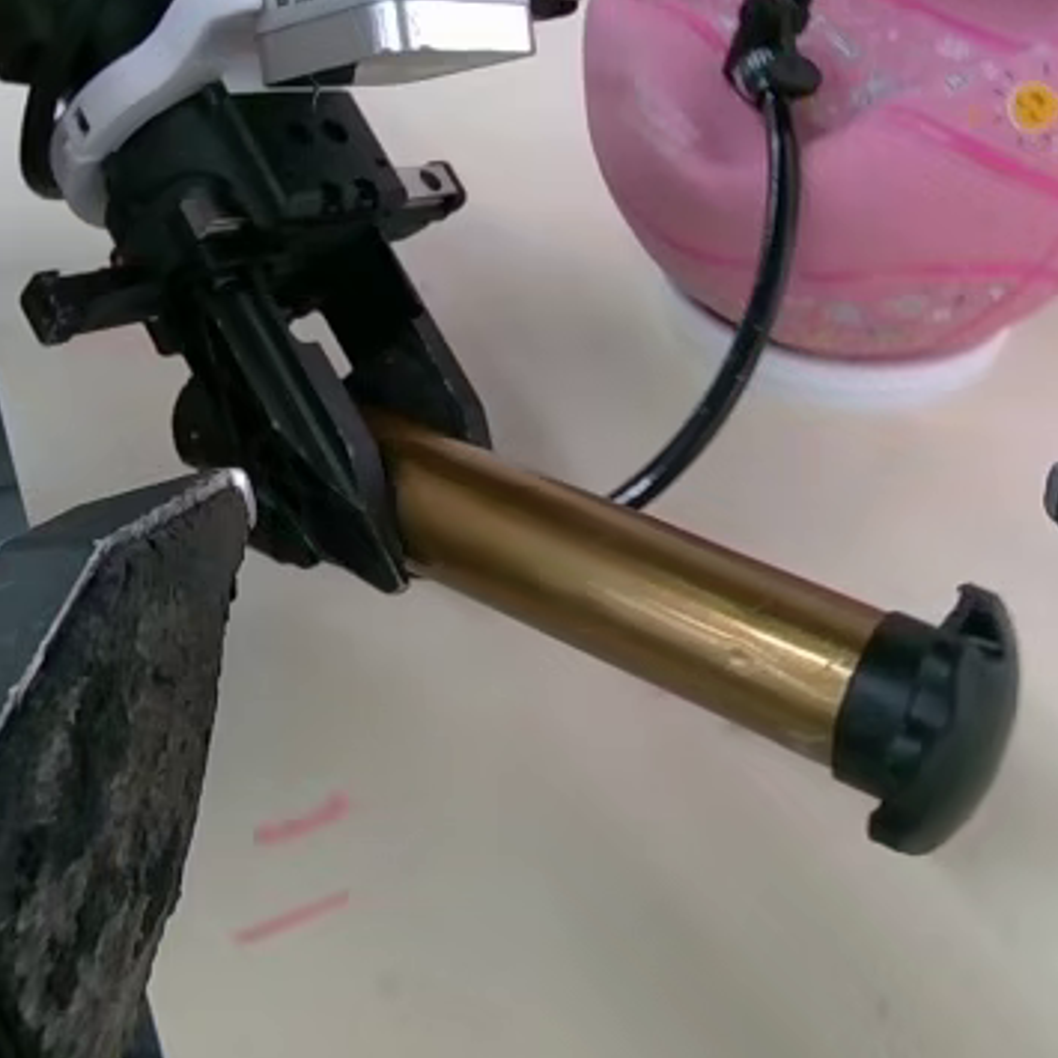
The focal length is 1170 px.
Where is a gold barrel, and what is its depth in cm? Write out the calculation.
Location: (722, 630)
Edge pixels: (577, 645), (630, 512)
Apparent size = √((630 − 577)² + (645 − 512)²) = 143 px
Real size ≈ 2.7 cm
Depth = focal length × real size / apparent size = 1170 × 2.7 / 143 = 22.1 cm
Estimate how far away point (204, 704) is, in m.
0.089
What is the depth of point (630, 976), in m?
0.217
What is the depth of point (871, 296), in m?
0.318
